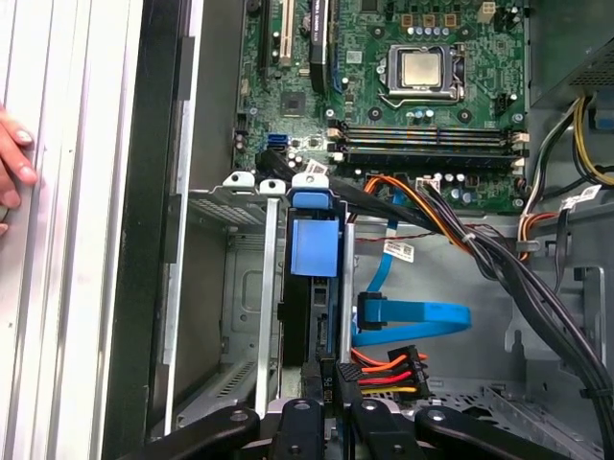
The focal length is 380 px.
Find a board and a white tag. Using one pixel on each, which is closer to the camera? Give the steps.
Board: pixel (363, 35), depth ≈ 33.5 cm
White tag: pixel (399, 249), depth ≈ 27.4 cm
Depths: 27.4 < 33.5
Closer: white tag
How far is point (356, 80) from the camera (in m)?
0.33
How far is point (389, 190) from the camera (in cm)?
30.6
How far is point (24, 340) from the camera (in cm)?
34.9
